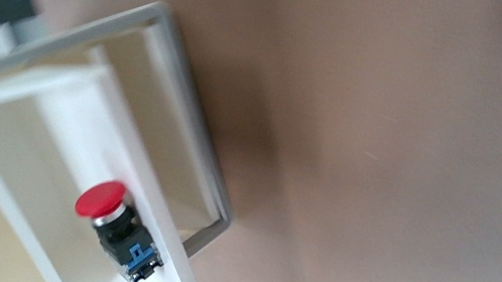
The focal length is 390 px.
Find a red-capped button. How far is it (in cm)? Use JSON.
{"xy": [101, 199], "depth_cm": 28.7}
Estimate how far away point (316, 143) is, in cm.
33.1
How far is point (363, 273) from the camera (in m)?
0.361
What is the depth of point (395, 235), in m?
0.309
